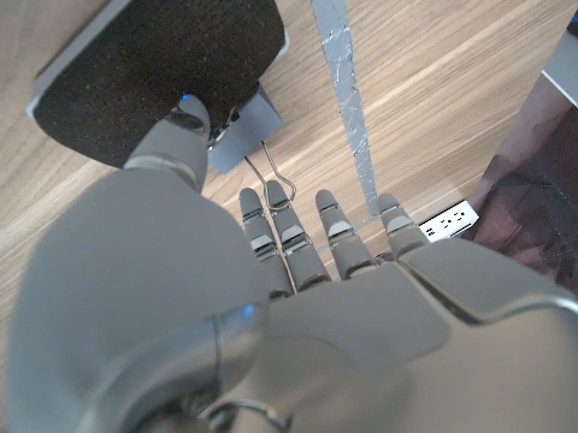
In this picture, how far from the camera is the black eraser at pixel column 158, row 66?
Depth: 0.116 meters.
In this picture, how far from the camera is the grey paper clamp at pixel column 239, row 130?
Depth: 0.155 meters.
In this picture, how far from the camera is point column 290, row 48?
Depth: 0.164 meters.
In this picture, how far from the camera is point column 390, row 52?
Depth: 0.194 meters.
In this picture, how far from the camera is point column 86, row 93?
Depth: 0.114 meters.
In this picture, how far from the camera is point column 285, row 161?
Depth: 0.245 meters.
